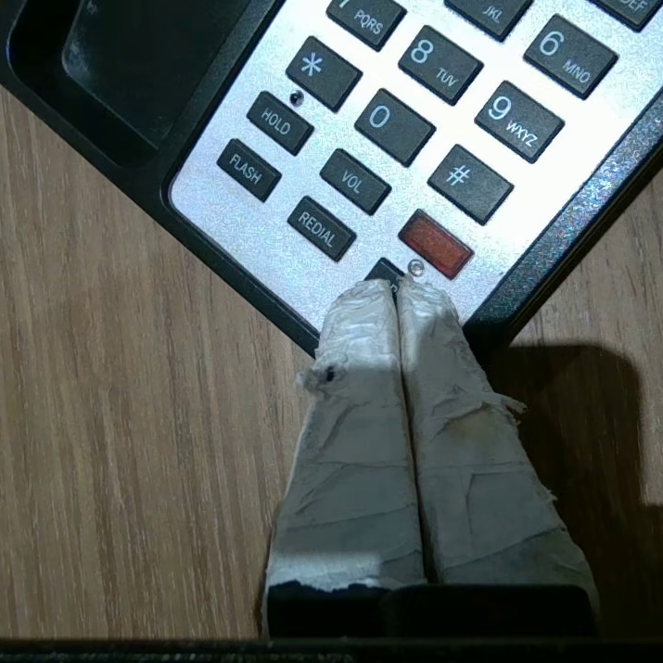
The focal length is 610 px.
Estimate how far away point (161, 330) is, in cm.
16.9
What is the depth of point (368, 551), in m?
0.069
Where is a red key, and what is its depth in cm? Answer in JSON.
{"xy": [444, 251], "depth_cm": 11.9}
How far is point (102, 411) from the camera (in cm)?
17.4
